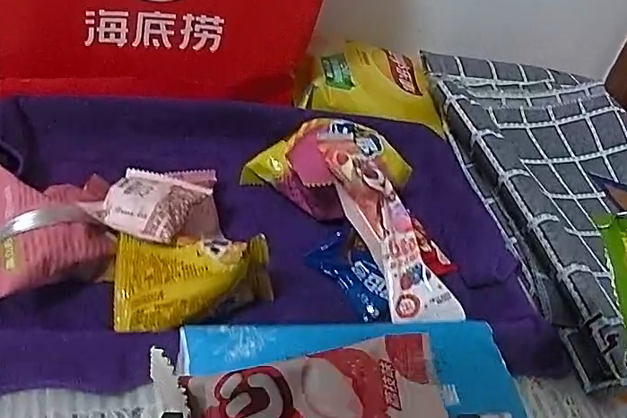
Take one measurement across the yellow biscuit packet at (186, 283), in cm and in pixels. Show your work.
Real size ~ 8.2 cm
Edges: (114, 283), (269, 283)
Size in pixels = 269 - 114 = 155 px
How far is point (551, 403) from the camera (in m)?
0.328
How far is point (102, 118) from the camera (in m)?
0.359
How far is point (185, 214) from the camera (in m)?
0.289
